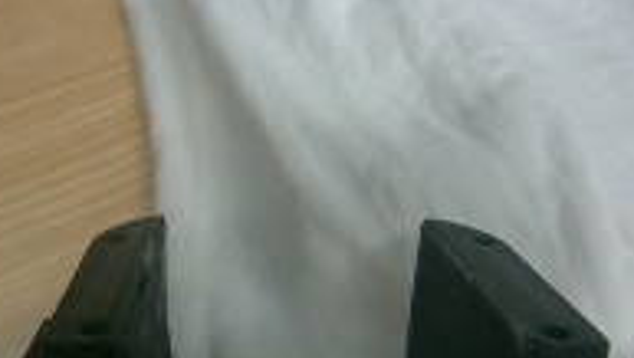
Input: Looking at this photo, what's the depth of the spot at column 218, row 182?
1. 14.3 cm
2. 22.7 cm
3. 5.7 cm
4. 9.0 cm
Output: 1.
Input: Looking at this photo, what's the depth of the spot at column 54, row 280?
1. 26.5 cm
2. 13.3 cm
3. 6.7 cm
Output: 2.
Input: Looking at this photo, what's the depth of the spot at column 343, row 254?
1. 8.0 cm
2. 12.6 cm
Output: 2.
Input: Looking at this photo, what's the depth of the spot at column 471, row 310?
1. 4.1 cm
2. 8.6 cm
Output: 2.
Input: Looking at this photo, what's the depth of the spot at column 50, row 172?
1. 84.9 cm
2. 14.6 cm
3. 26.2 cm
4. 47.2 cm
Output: 2.
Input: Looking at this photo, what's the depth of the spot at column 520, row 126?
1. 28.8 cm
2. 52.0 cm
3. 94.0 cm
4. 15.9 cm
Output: 4.
